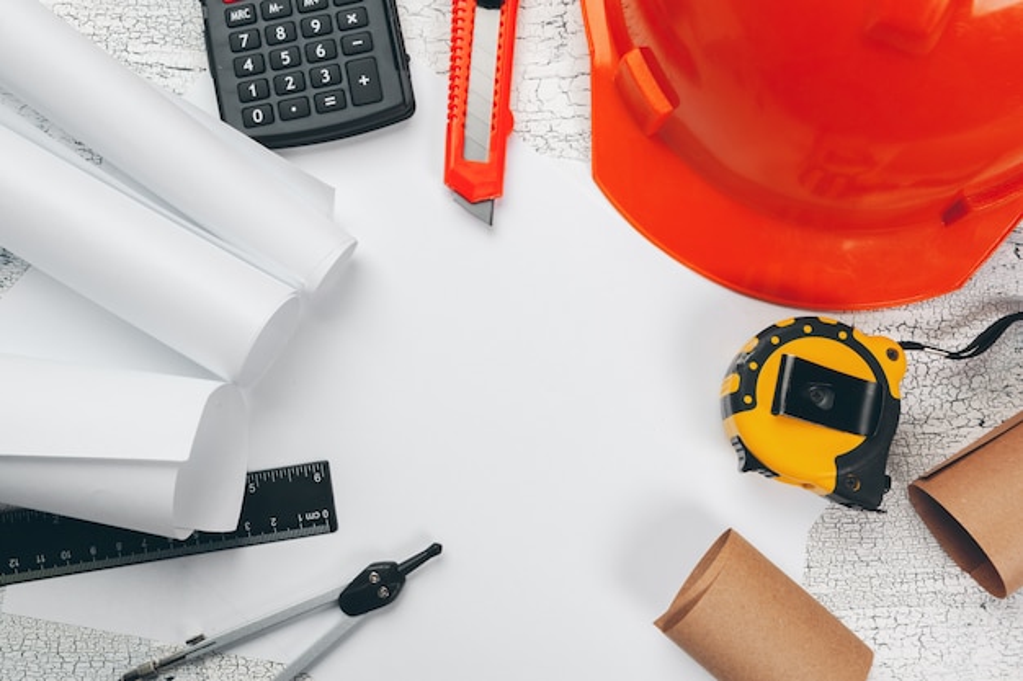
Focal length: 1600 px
Is the breadth of the yellow tape measure smaller than 5 cm? Return a boolean. False
What distance separates the yellow tape measure from the camera? Report lengths in cm. No need to be exact. Approximately 58 cm
